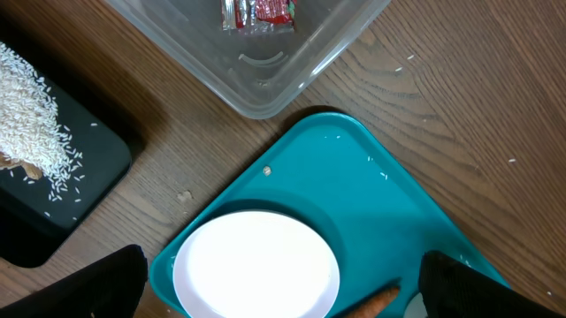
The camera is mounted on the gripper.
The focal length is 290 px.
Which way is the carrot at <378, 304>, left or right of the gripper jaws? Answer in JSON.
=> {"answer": "right"}
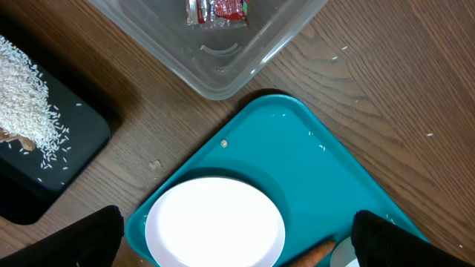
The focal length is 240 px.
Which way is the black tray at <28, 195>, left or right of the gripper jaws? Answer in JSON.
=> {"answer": "left"}
